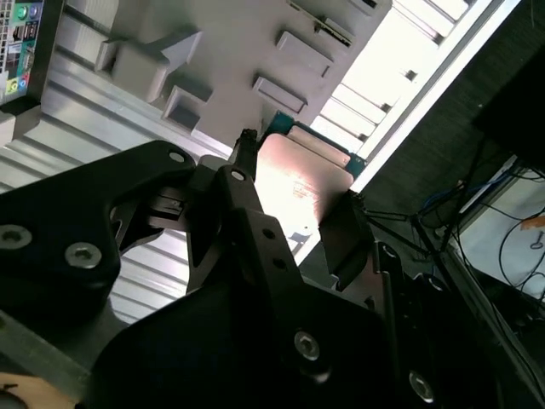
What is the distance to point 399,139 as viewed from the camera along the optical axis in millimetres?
382

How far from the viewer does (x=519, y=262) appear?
1.400m

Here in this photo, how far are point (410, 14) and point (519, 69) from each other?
1.101 m

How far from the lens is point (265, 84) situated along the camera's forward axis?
1.104 ft

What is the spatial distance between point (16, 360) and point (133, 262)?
0.465 m

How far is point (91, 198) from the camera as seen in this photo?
3.01 inches

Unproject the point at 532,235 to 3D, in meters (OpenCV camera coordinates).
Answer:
(1.036, 0.129, 1.323)

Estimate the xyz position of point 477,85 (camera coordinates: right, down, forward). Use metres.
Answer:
(0.711, -0.404, 1.152)

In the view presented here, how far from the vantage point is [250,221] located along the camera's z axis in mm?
86

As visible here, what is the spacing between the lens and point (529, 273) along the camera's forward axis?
56.55 inches

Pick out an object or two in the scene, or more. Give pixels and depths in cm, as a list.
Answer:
- cpu (298, 182): 14.3 cm

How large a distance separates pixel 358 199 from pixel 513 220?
1443 millimetres

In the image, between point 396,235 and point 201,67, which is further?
point 396,235

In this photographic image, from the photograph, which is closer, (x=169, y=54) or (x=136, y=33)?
(x=169, y=54)

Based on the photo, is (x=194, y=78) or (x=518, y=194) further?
(x=518, y=194)

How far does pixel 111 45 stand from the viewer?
30.2 cm

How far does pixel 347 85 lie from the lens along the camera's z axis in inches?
13.91

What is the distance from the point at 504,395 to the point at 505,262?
1.627 metres
